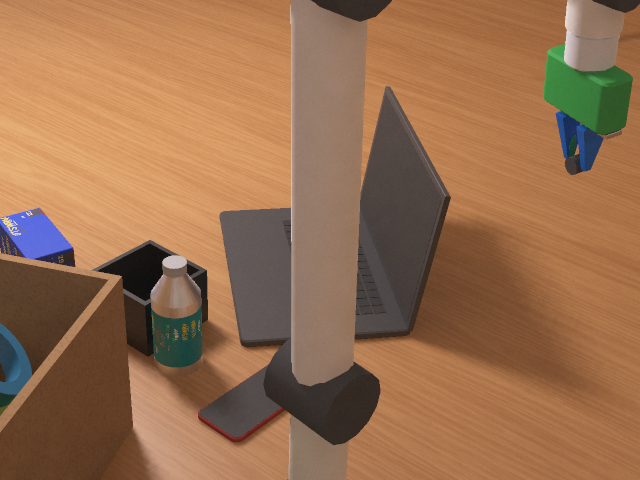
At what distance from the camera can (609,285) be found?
5.100 ft

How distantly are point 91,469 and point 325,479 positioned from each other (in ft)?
0.906

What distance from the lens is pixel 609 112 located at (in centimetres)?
111.4

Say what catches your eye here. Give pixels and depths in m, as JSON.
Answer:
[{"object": "bottle", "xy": [176, 320], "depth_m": 1.287}, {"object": "phone", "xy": [241, 409], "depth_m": 1.274}]

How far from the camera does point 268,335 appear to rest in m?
1.397

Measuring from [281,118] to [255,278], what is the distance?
1.873 feet

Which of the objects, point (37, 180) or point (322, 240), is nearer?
point (322, 240)

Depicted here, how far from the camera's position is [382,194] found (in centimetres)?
157.7

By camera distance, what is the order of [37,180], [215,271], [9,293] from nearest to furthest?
[9,293]
[215,271]
[37,180]

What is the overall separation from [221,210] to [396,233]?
1.116 ft

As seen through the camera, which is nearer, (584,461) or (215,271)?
(584,461)

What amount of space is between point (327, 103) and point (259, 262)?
0.749 m

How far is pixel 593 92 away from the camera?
1.115m

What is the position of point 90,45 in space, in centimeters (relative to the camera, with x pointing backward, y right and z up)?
(-227.9, -50.6, 42.9)

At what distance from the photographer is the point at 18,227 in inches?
58.97

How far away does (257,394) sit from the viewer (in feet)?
4.262

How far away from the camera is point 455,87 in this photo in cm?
216.3

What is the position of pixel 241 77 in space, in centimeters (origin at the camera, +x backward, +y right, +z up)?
(-216.3, -16.4, 34.0)
